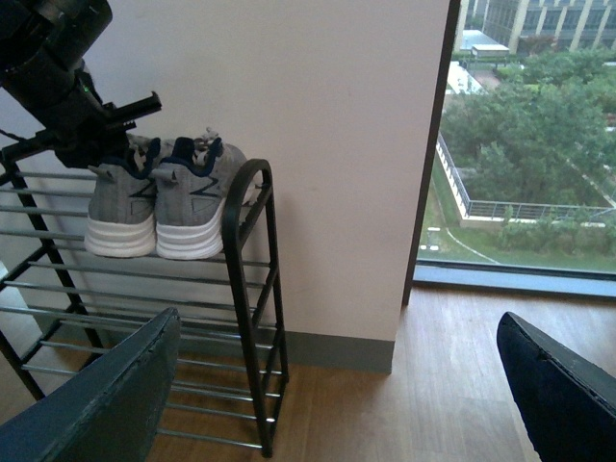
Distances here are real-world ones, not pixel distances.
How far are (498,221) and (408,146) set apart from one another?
665 millimetres

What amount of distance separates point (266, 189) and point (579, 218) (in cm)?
96.8

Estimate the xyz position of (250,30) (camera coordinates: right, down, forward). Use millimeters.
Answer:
(-77, -274, 507)

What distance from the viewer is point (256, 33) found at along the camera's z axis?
20.01 inches

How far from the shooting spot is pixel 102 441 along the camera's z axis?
0.223 feet

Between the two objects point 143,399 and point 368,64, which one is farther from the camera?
point 368,64

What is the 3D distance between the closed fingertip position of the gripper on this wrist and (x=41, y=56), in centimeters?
33.0

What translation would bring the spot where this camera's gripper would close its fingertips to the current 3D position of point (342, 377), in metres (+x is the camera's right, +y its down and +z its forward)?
(0.073, 0.318, 0.816)

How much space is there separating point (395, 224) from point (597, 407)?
0.59 meters

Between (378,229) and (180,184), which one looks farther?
(378,229)

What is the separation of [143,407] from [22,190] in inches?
28.48

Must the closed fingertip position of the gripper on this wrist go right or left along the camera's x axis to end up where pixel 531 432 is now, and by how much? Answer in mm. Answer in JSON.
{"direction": "right", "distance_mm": 43}

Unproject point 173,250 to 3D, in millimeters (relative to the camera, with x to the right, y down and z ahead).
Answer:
(-159, 18, 452)

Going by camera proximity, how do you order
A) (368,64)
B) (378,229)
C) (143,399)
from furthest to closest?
(378,229) > (368,64) > (143,399)

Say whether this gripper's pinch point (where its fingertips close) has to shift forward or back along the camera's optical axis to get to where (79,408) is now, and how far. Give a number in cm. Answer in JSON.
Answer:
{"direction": "back", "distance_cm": 3.6}

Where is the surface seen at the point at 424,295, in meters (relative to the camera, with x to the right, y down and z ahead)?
(0.355, 0.184, 1.167)

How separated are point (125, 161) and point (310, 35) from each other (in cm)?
29.3

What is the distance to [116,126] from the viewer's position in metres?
0.37

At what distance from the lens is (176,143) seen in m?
0.42

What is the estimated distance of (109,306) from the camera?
0.81m

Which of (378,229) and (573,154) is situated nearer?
(378,229)

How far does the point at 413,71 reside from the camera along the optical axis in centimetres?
51.7

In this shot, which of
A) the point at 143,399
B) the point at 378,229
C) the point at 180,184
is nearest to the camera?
the point at 143,399

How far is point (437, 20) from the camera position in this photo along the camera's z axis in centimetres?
48.0

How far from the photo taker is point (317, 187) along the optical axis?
625mm

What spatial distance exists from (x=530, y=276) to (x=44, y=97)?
4.280 feet

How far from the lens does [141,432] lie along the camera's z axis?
81mm
